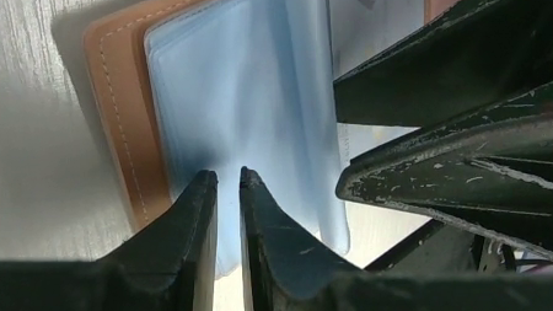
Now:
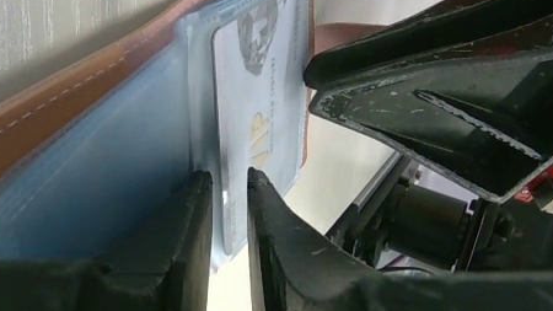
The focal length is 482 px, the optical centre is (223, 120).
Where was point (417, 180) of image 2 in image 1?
out of view
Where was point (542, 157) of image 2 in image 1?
out of view
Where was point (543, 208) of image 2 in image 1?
out of view
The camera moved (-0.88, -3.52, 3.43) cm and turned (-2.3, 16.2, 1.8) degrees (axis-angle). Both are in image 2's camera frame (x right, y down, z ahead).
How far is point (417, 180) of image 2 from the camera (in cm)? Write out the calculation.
In image 1: out of view, so can't triangulate
Depth by eye ≈ 47.4 cm
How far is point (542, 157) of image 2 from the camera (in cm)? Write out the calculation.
In image 1: out of view, so can't triangulate
Depth by eye ≈ 16.4 cm
